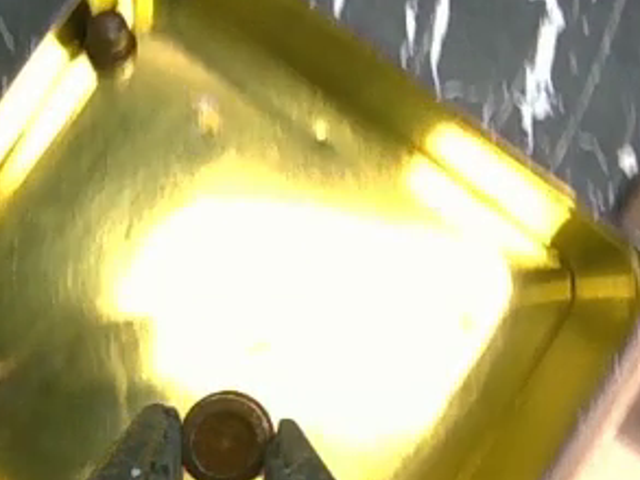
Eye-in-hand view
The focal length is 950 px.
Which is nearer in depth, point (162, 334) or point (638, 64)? point (162, 334)
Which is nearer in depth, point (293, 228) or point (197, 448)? point (197, 448)
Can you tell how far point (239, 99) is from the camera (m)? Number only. 0.288
